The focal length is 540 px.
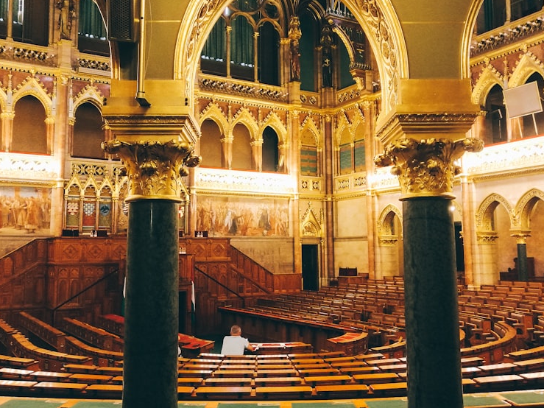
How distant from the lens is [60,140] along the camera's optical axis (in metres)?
16.8

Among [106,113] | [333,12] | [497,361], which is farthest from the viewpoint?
[333,12]

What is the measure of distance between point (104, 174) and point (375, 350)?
1226 cm

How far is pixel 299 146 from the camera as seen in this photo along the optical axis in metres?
21.4

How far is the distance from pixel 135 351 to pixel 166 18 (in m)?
2.73

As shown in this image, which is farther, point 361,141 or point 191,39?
point 361,141

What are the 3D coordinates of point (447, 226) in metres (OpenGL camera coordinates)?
(1.44, -0.18, -4.40)

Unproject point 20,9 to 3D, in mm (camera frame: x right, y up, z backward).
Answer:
(-8064, 6234, -17071)

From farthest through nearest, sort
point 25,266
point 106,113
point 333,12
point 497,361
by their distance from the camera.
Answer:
1. point 333,12
2. point 25,266
3. point 497,361
4. point 106,113

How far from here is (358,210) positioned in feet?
67.8

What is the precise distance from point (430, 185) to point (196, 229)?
577 inches

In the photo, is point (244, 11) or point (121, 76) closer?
point (121, 76)

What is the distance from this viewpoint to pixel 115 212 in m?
17.3

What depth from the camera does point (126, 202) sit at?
4.50 m

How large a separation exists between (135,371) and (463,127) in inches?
129

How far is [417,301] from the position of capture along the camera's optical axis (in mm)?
4307

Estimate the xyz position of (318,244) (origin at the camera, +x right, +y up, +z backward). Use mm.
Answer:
(1849, -1590, -21402)

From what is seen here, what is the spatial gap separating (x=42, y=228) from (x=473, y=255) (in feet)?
43.8

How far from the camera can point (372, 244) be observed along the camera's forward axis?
19.8m

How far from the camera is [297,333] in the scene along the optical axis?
11.4 meters

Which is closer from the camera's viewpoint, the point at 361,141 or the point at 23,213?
the point at 23,213

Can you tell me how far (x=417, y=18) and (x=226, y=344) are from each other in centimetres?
539

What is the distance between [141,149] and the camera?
4.34 metres
